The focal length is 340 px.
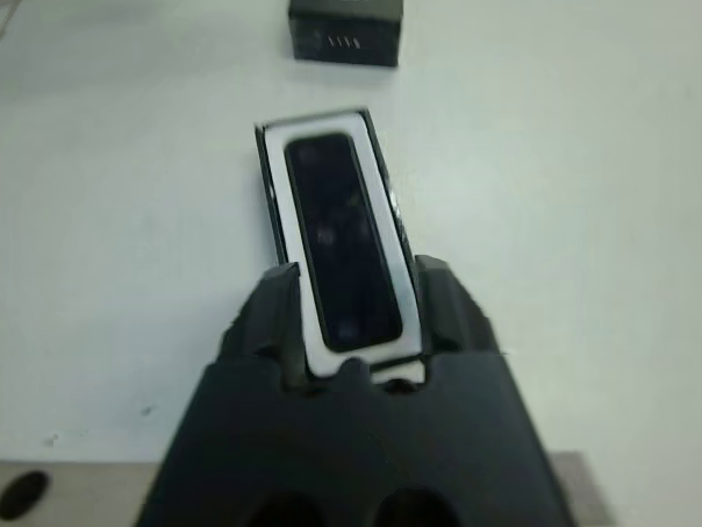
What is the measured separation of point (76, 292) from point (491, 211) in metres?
0.181

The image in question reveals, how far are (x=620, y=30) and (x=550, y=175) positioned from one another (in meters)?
0.119

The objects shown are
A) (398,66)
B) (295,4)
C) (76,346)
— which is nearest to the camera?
(76,346)

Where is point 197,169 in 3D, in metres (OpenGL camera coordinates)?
(-0.071, 0.043, -0.164)

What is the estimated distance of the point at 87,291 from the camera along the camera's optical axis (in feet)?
0.471

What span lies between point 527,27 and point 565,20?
26 millimetres

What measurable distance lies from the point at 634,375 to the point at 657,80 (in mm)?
166

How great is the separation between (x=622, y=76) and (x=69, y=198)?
28.7 centimetres

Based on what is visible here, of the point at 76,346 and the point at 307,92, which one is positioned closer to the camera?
the point at 76,346

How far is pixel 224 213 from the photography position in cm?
15.6

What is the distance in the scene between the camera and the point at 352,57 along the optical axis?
0.180 m

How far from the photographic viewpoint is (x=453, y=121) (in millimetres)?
175

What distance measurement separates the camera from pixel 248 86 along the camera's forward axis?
18.0 centimetres

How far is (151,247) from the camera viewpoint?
0.151 metres

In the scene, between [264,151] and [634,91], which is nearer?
[264,151]

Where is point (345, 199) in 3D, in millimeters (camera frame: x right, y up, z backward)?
(-2, 25, -135)

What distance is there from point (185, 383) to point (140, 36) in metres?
0.183

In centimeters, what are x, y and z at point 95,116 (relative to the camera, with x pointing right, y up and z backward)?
(-12.3, 7.1, -17.3)

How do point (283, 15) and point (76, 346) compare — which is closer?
point (76, 346)

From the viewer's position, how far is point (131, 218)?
0.155 m

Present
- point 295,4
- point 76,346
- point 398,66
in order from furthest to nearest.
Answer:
point 398,66, point 295,4, point 76,346

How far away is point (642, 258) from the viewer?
15.1 cm

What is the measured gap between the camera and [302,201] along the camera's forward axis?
0.441ft
